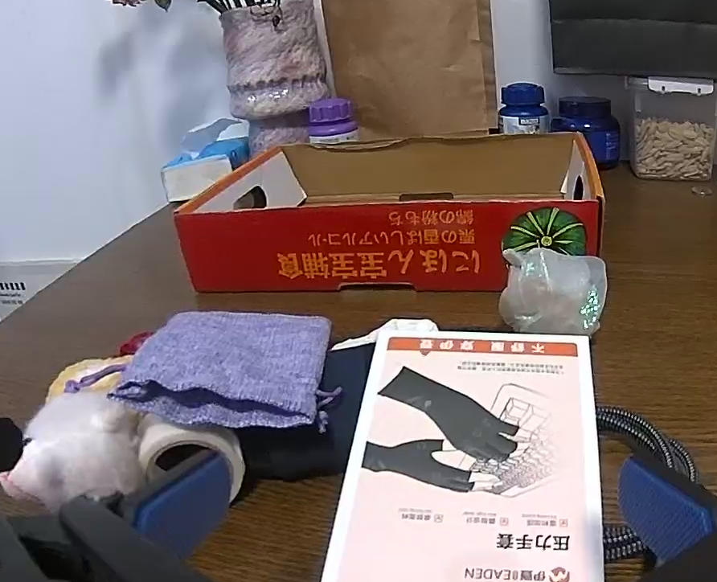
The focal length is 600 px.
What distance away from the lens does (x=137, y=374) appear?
235mm

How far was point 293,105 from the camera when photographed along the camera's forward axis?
719 millimetres

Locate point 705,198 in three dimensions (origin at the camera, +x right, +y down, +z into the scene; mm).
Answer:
(364, -103, 551)

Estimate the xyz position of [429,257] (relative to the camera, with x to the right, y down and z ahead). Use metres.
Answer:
(0.050, -0.023, 0.417)

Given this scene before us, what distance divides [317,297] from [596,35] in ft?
1.366

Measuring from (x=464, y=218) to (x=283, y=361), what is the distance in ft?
0.577

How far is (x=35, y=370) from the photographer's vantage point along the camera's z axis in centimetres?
41.3

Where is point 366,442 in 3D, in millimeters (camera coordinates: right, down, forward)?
(2, 58, 226)

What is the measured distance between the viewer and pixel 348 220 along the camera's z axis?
419mm

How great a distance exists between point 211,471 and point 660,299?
0.356 metres

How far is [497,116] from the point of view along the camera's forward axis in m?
0.713

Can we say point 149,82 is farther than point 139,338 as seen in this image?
Yes

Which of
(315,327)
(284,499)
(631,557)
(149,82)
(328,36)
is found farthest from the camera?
(149,82)

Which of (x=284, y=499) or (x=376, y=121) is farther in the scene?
(x=376, y=121)

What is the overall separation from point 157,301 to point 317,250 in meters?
0.155

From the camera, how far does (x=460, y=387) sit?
23.8 centimetres

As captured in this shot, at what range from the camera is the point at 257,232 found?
1.455 ft

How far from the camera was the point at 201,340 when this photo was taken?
0.285m

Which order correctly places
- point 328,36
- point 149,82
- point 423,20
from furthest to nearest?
point 149,82, point 328,36, point 423,20

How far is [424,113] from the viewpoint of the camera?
0.703m

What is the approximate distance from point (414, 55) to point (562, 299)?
46.8 centimetres

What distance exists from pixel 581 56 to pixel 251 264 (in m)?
0.416
